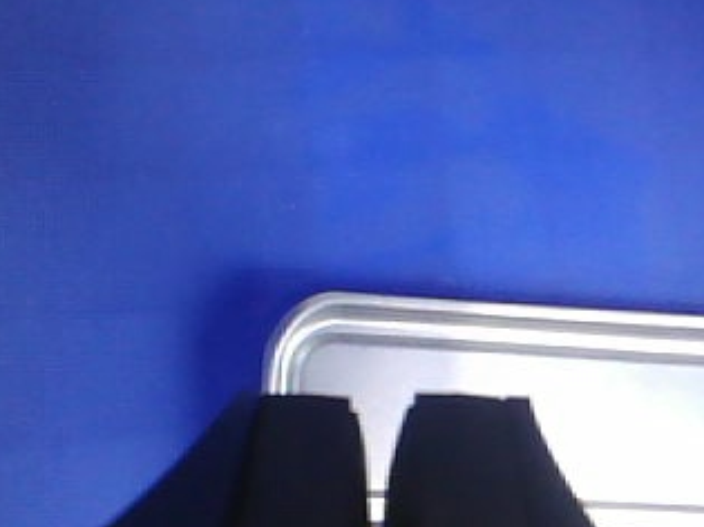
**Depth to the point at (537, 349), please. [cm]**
About 28.2 centimeters.

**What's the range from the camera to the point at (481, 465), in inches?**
About 3.8 inches.

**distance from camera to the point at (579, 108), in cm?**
About 29.7 centimeters.

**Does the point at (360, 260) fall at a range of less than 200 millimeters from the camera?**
No.

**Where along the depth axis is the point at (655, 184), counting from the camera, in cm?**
About 29.7 centimeters.

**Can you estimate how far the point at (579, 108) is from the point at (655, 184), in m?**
About 0.029 meters.

